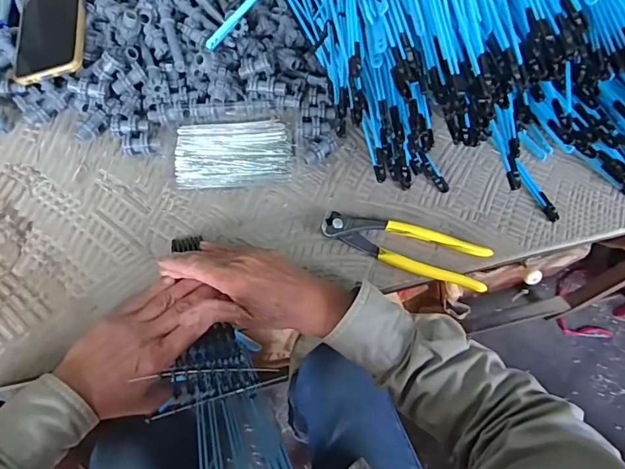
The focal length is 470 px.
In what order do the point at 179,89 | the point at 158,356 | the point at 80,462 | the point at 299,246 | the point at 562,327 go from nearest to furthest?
1. the point at 158,356
2. the point at 299,246
3. the point at 179,89
4. the point at 80,462
5. the point at 562,327

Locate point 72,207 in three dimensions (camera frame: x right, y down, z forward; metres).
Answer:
(-0.245, -0.028, 0.481)

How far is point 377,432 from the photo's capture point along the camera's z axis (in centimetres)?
57.7

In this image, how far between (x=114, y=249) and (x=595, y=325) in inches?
46.84

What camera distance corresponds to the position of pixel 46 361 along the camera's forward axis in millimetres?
420

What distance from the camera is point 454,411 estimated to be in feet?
1.238

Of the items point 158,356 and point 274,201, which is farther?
point 274,201

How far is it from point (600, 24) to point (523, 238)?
0.665ft

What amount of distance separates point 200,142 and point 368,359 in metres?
0.291

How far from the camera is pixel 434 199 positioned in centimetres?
50.1

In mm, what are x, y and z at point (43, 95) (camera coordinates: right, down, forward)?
(-292, -151, 512)

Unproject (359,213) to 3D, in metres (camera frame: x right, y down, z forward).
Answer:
(0.049, -0.022, 0.491)

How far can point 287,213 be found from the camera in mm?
485

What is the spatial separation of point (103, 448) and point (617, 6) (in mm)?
714

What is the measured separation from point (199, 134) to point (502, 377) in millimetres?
383

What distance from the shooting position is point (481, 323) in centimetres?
107.2

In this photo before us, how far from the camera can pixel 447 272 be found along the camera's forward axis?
0.460 m

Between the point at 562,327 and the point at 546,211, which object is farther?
the point at 562,327

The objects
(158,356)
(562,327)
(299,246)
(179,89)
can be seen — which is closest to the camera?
(158,356)

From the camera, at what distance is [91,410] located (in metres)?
0.381

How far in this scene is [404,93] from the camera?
0.407 metres

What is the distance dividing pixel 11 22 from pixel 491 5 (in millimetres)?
508

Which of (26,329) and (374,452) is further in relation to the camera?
(374,452)
